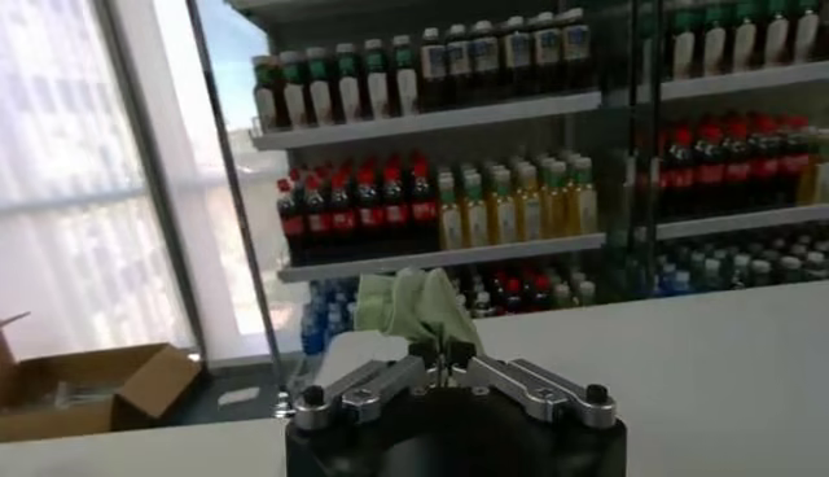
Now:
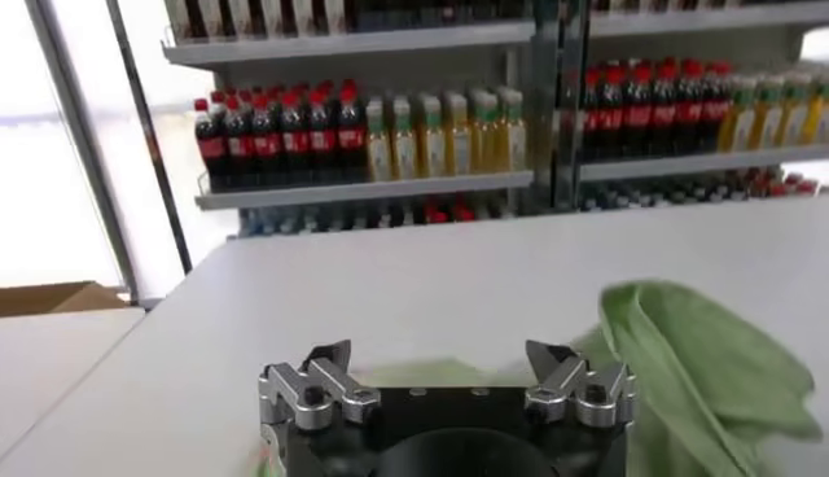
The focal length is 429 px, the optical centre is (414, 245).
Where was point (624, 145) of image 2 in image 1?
[698, 202]
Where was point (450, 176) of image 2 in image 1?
[521, 242]
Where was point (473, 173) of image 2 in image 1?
[544, 237]
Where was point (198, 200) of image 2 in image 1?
[280, 274]
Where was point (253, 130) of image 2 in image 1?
[331, 206]
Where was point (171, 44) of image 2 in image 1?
[259, 134]
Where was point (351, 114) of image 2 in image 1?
[424, 187]
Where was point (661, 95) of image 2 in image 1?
[733, 151]
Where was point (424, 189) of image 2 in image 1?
[495, 256]
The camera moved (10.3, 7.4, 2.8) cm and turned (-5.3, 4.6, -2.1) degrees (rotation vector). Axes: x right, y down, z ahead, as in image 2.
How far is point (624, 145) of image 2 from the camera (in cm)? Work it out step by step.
In image 1: (698, 202)
Lens distortion: small
Without the rotation = (698, 202) rotated by (5.3, -4.6, 2.1) degrees = (656, 174)
Parallax in x = 656 - 624 = 32 px
Pixels from centre = 656 - 414 = 242 px
Depth = (focal length × move right - pixels from centre × move ahead) / parallax = (429 × 10.3 - 242 × 2.8) / 32 = (4418.7 - 677.6) / 32 = 3741.1 / 32 = 116.9 cm
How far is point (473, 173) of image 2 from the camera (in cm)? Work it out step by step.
In image 1: (544, 237)
Lens distortion: small
Without the rotation = (544, 237) rotated by (5.3, -4.6, 2.1) degrees = (509, 202)
Parallax in x = 509 - 473 = 36 px
Pixels from centre = 509 - 414 = 95 px
Depth = (focal length × move right - pixels from centre × move ahead) / parallax = (429 × 10.3 - 95 × 2.8) / 36 = (4418.7 - 266) / 36 = 4152.7 / 36 = 115.4 cm
